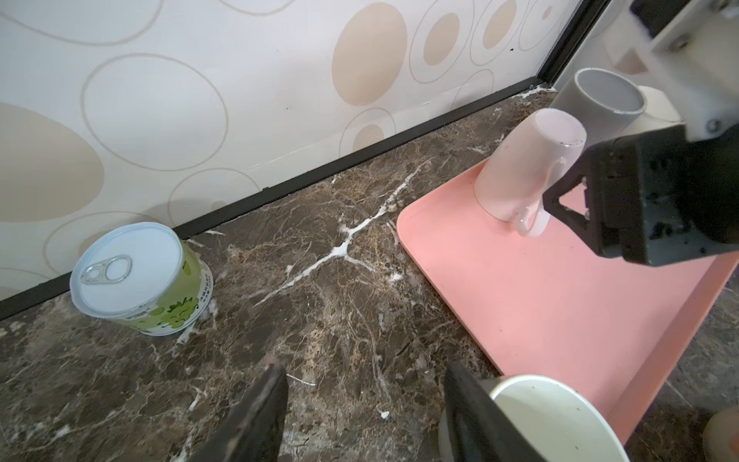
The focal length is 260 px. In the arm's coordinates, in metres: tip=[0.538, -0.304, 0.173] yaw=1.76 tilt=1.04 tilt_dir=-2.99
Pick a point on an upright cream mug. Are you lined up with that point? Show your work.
Upright cream mug: pixel (560, 420)
Going straight down, the gripper lands at: (352, 398)
Gap right in the image ≈ 0.128 m
Gap up in the image ≈ -0.014 m
Image right, in the arm's axes = (cos(yaw), sin(yaw)) = (cos(1.76), sin(1.76)) = (-0.188, 0.982)
Image up, in the arm's axes = (-sin(yaw), cos(yaw)) = (-0.982, -0.188)
Move = gap right × image right + gap up × image up = 0.128 × (-0.188, 0.982) + (-0.014) × (-0.982, -0.188) = (-0.010, 0.128) m
New position = tip + move = (0.538, -0.304) + (-0.010, 0.128) = (0.528, -0.176) m
Distance to move = √((-0.010)² + 0.128²) = 0.128 m
Lined up (within 0.02 m)? 0.128 ≥ 0.02, so no
